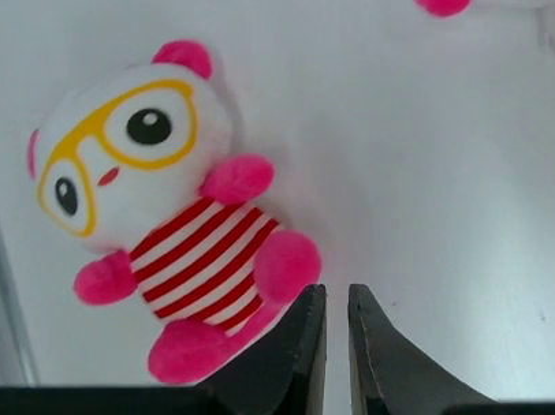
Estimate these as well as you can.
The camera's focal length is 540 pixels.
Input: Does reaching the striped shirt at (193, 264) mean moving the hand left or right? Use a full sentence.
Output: With respect to the fingers, the striped shirt at (193, 264) is located on the left.
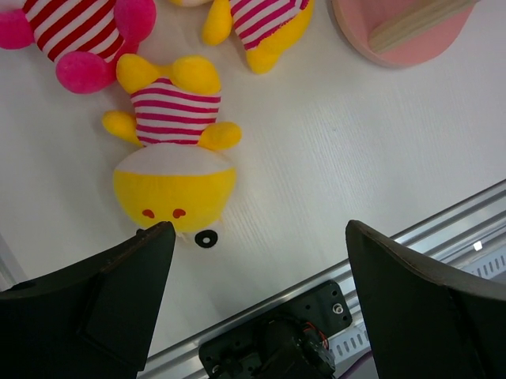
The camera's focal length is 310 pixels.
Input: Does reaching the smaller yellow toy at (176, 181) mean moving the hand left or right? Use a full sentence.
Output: With respect to the fingers, the smaller yellow toy at (176, 181) is located on the left.
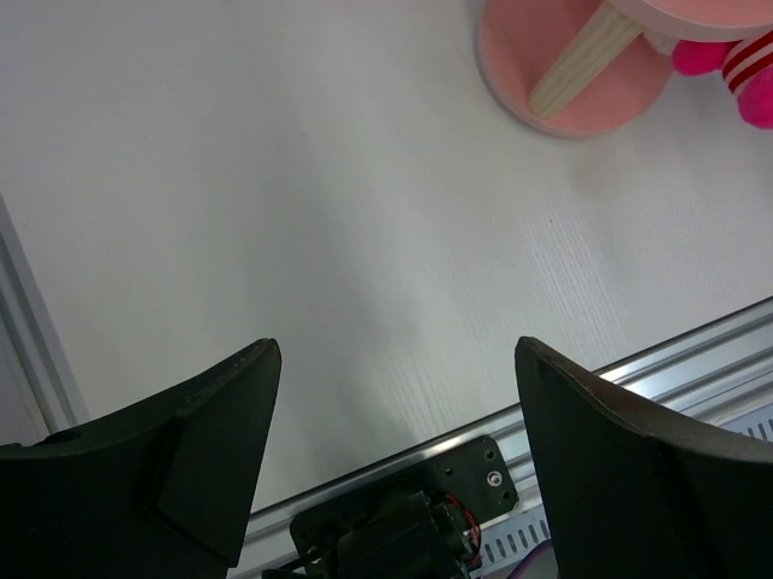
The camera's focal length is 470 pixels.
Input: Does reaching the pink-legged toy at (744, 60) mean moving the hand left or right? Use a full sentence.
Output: With respect to the fingers, the pink-legged toy at (744, 60) is located on the right.
